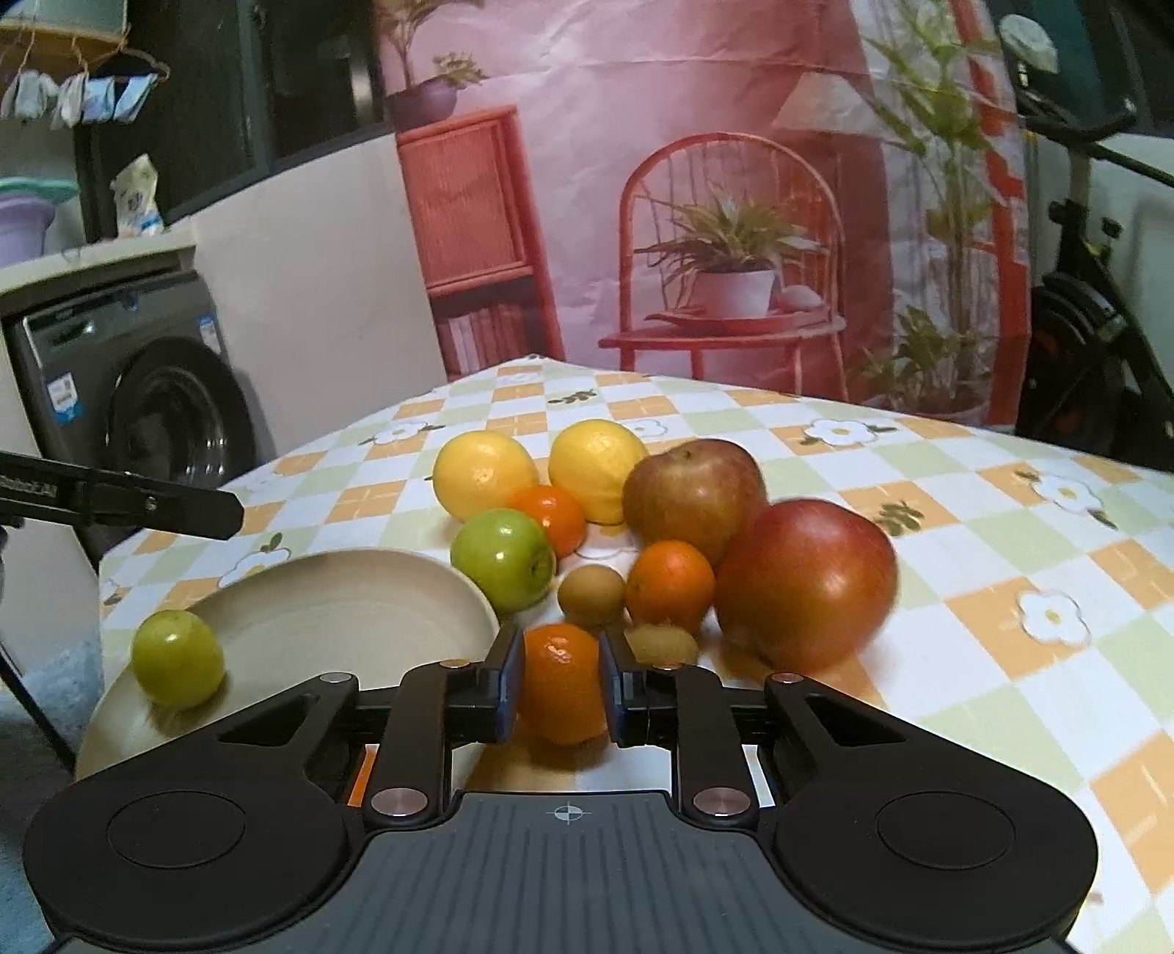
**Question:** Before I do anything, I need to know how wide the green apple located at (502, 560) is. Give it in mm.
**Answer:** Maybe 47mm.

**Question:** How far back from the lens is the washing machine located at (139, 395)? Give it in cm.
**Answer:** Roughly 85.1cm from the viewpoint.

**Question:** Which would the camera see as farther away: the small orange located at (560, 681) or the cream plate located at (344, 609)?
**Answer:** I think the cream plate.

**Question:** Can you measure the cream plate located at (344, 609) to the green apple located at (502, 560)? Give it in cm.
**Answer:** I get 8.9cm.

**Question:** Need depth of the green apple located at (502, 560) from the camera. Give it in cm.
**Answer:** The green apple located at (502, 560) sits about 22.6cm away.

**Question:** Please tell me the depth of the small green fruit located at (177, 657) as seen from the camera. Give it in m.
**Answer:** Depth: 0.186m.

